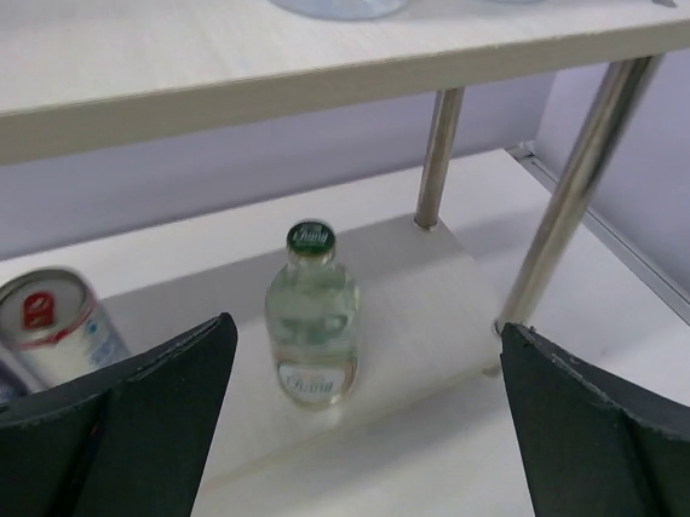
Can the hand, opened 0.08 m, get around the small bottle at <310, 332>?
Yep.
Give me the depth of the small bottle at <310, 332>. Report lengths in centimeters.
29.9 cm.
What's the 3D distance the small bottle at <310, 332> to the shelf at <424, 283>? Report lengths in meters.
0.193 m.
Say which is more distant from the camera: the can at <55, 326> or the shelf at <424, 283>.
The shelf.
